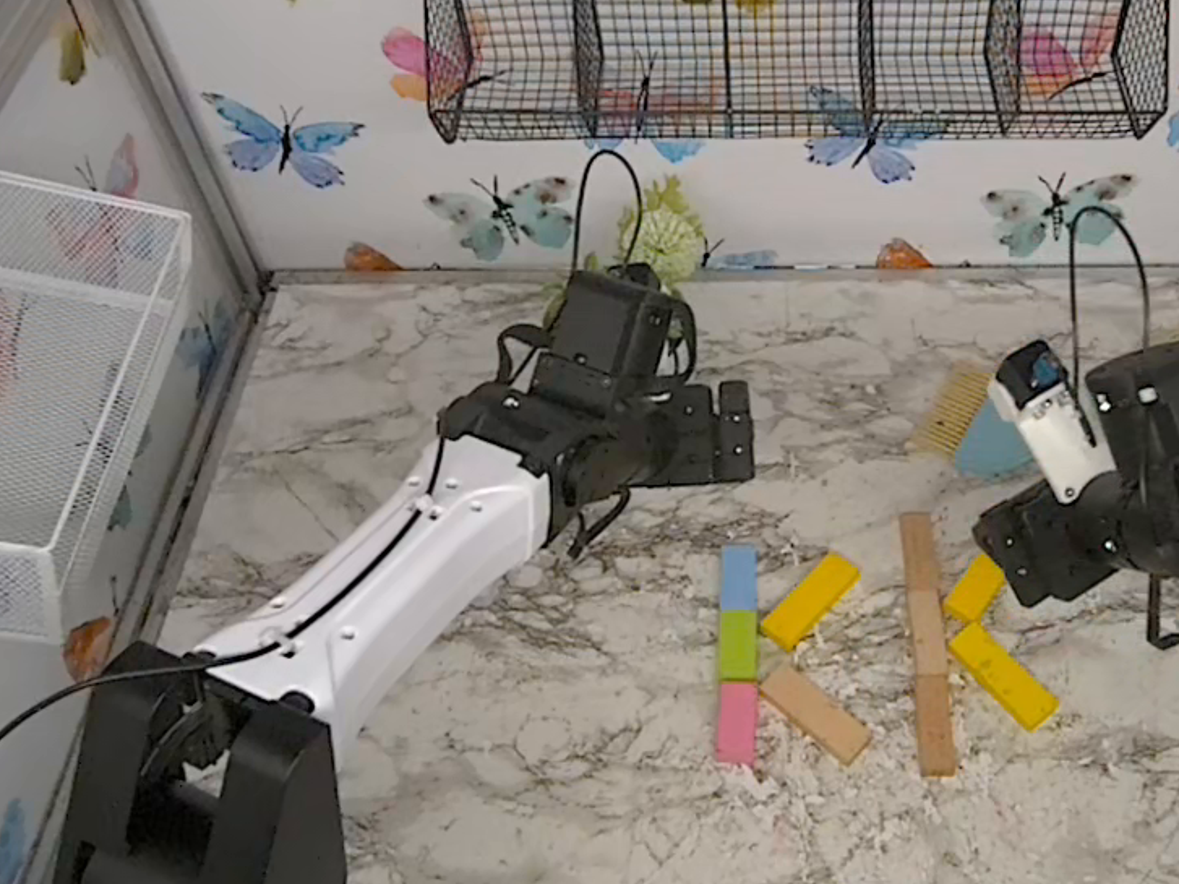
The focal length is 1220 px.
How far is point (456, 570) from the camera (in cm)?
55.8
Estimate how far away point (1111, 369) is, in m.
0.665
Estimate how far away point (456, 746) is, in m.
0.925
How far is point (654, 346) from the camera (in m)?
0.703
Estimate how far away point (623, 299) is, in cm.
67.1
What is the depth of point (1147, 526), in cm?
66.0
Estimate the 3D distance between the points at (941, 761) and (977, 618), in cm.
12.7
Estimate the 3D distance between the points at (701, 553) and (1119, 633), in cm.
34.8
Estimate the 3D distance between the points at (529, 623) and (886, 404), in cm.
37.8
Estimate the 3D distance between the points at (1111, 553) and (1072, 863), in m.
0.298
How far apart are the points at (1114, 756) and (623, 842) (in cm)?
36.9
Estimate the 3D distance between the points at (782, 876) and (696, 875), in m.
0.061
